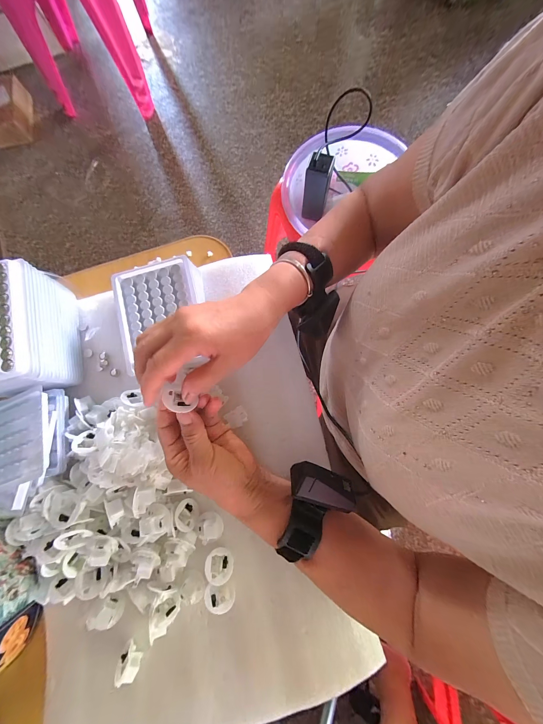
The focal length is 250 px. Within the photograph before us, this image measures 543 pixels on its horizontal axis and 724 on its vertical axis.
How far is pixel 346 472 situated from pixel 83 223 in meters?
1.566

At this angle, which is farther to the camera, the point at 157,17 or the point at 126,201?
the point at 157,17

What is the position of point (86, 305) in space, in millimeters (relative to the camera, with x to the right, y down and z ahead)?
(-253, -77, 341)

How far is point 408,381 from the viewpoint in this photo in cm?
21.0

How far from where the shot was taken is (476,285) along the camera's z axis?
0.165 m

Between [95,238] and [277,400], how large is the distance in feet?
4.507

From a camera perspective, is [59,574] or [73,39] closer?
[59,574]

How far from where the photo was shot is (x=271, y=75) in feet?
4.314

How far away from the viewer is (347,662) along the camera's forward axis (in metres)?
0.273

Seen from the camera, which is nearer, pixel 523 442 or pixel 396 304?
pixel 523 442

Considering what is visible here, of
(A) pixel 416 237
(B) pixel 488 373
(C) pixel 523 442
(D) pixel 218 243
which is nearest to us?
(C) pixel 523 442

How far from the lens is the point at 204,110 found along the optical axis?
1.299 m

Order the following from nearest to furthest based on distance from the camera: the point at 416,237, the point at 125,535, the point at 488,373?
the point at 488,373 → the point at 416,237 → the point at 125,535

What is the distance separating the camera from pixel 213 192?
120.9 centimetres

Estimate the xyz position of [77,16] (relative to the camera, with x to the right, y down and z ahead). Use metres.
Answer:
(-1.035, -1.845, 1.330)

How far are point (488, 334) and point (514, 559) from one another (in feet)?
0.463

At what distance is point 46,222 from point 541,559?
183.4cm

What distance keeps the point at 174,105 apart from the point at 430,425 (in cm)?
191.9

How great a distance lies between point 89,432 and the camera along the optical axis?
29.4 cm

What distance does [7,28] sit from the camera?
1236 mm

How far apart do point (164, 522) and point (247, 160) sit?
1.510m

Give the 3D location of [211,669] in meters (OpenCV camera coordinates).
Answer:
(-0.064, 0.331, 0.269)

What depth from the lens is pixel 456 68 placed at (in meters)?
1.294
